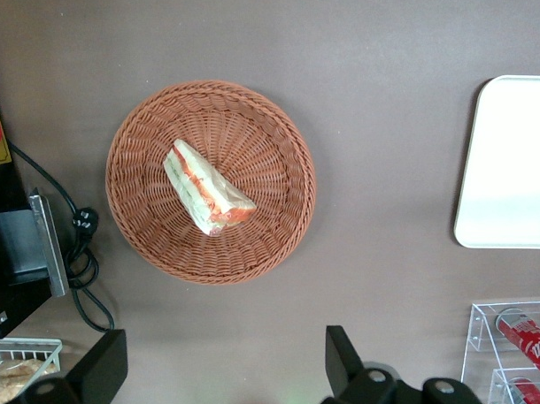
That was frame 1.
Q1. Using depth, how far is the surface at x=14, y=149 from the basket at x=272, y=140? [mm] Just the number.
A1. 390

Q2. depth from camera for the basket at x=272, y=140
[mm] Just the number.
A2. 507

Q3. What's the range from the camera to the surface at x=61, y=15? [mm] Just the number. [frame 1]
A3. 477

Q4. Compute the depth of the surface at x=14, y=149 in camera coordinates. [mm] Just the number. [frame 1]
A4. 519

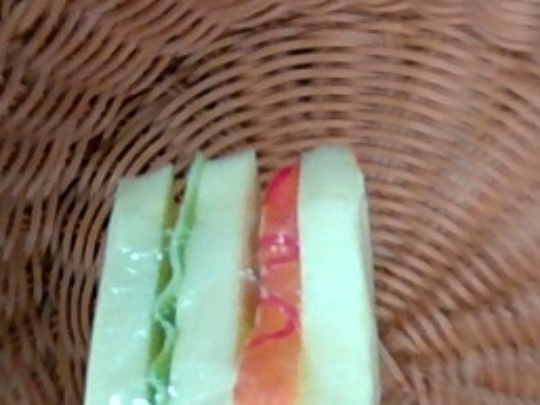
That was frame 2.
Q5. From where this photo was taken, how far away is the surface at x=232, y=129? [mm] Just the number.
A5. 262

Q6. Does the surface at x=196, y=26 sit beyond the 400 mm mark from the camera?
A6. No.

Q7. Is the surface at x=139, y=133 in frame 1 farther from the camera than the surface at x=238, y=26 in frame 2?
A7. Yes.

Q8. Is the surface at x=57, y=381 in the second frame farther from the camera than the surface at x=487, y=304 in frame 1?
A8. No.

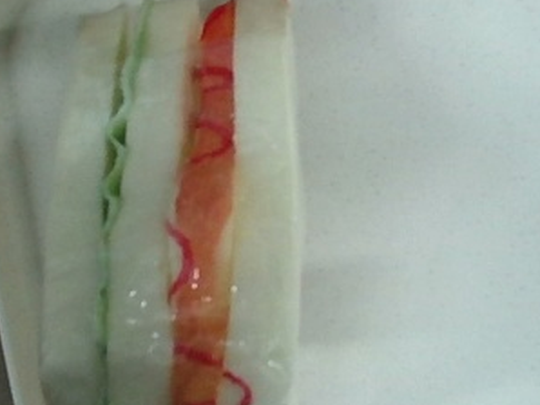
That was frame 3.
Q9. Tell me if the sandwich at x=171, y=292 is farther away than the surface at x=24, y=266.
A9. No.

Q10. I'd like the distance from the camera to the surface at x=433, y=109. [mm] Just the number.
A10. 197

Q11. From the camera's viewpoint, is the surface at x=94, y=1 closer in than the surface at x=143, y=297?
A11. No.

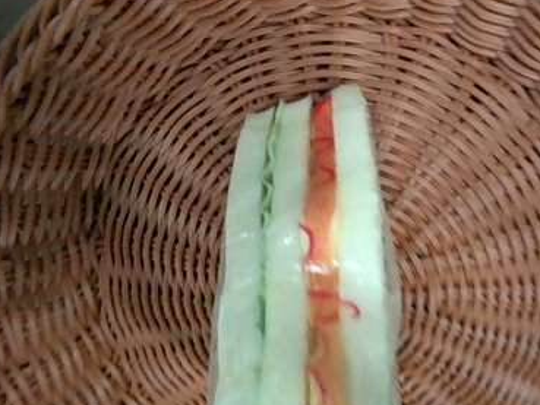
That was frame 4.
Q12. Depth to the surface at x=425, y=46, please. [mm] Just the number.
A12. 213

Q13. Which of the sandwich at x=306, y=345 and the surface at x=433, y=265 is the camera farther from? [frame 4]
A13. surface at x=433, y=265

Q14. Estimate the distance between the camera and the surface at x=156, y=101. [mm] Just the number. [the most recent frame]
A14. 235

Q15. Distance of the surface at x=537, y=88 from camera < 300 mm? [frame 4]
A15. Yes.

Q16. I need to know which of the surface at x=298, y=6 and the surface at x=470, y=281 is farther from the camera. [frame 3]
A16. surface at x=470, y=281

